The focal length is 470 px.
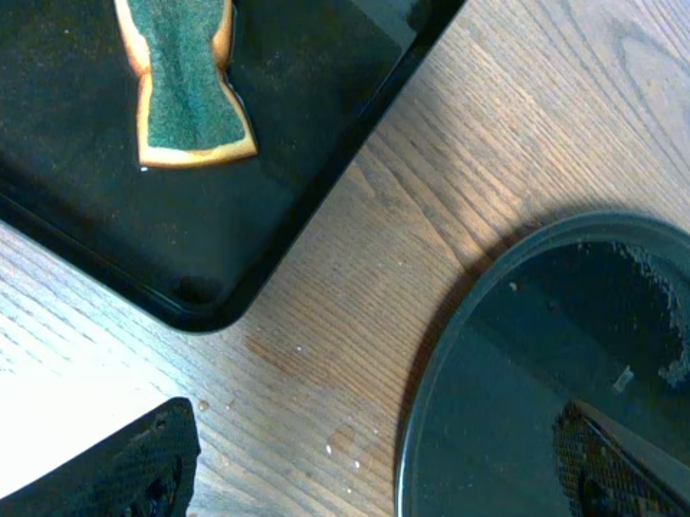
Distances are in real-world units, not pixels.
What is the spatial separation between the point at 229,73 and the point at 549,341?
268mm

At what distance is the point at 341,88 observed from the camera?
0.936ft

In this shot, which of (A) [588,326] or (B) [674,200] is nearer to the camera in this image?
(A) [588,326]

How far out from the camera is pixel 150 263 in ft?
0.81

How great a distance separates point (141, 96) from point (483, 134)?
21.2 cm

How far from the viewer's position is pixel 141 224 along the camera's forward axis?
24.6 cm

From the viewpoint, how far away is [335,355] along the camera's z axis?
27.4 cm

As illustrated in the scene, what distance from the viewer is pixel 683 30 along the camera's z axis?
0.39 metres

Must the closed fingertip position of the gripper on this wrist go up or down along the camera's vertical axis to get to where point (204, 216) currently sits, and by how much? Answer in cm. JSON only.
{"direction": "up", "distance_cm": 5.7}

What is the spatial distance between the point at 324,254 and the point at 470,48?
0.591ft

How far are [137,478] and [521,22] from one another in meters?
0.37

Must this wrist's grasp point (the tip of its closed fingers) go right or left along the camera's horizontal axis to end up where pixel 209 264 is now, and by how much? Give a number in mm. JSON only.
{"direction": "left", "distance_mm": 78}

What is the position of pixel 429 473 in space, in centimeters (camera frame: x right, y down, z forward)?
(5.2, 13.2, 28.3)

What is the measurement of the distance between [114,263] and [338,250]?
0.12 m

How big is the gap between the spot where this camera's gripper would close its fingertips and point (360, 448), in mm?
196

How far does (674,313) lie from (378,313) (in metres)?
0.26

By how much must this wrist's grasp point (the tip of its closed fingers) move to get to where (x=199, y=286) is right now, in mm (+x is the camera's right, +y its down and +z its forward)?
(-82, -19, 157)

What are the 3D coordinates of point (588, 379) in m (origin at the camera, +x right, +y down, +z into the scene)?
(0.177, 0.088, 0.326)

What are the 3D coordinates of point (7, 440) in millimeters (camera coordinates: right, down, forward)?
(-155, 84, 224)

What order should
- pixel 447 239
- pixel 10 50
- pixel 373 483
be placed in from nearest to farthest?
1. pixel 10 50
2. pixel 373 483
3. pixel 447 239

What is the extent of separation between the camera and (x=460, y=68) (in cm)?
31.5

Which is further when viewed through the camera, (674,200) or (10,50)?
(674,200)

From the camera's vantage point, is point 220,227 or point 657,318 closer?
point 220,227

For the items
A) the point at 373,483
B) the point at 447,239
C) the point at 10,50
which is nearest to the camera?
the point at 10,50

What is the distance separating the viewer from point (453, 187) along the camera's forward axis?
30.7 cm

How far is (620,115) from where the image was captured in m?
0.36

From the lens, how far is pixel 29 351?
22.9 cm
